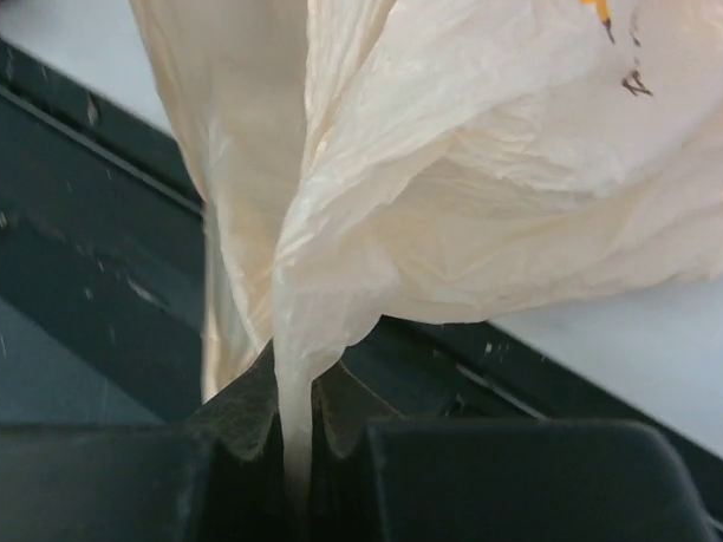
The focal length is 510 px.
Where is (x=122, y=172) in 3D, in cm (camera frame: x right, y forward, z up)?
(-15.5, 31.9, 6.4)

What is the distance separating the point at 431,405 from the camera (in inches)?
11.28

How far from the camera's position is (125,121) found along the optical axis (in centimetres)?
31.5

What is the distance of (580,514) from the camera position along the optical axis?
3.1 centimetres

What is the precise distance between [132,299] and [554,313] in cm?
25.3

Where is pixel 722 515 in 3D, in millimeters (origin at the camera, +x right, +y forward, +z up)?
(169, 257, -115)

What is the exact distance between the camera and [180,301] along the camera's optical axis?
315 millimetres

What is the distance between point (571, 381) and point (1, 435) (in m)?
0.273

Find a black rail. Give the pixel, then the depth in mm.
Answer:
(84,262), 331 mm

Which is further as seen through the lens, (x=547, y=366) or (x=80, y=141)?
(x=80, y=141)

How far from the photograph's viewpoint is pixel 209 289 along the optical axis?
30.8 cm

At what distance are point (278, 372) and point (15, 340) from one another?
35.2cm

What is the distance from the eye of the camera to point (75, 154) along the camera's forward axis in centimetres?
32.7

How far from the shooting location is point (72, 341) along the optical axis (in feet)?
1.119

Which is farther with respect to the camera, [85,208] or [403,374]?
[85,208]

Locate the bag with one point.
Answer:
(367, 203)

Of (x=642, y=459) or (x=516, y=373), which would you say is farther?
(x=516, y=373)

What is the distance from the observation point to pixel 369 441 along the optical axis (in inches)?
1.33

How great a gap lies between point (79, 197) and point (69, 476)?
1.151 ft
